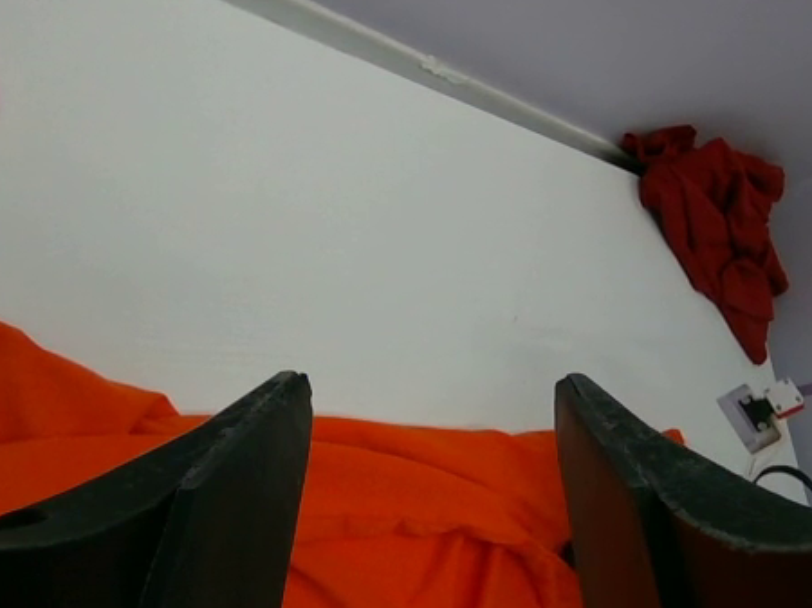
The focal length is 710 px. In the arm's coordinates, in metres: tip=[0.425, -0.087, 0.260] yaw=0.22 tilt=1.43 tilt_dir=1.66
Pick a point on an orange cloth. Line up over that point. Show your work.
Orange cloth: at (433, 598)
Going straight down, the gripper lands at: (89, 534)
Error right in the picture ≈ 0.200 m
Error up in the picture ≈ -0.014 m
Picture right, in the arm's axes = (cos(yaw), sin(yaw)) = (cos(0.22), sin(0.22)) = (0.976, 0.218)
Picture up, in the arm's axes = (-sin(yaw), cos(yaw)) = (-0.218, 0.976)
Move = error right × picture right + error up × picture up = 0.200 × (0.976, 0.218) + (-0.014) × (-0.218, 0.976) = (0.198, 0.030) m
Goal = tip + move = (0.425, -0.087) + (0.198, 0.030) = (0.623, -0.057) m
Length of the move = √(0.198² + 0.030²) = 0.200 m
Already lined up (within 0.02 m)? 0.200 ≥ 0.02, so no
